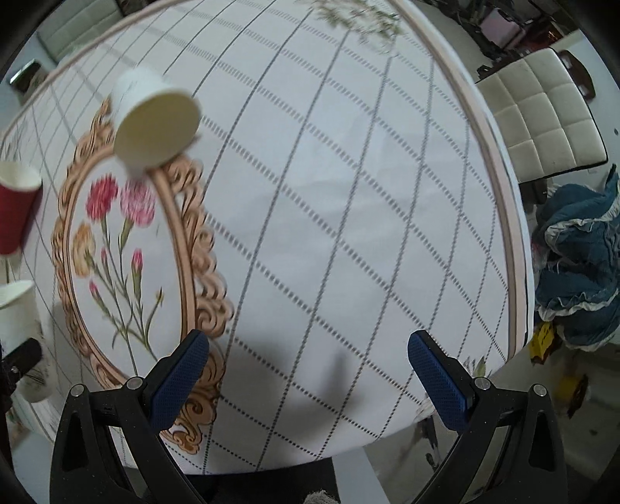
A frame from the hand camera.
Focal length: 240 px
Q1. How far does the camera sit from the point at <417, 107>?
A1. 20.0 cm

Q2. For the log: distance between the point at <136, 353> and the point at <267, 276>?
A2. 15.2 cm

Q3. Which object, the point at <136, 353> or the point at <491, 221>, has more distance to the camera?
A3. The point at <491, 221>

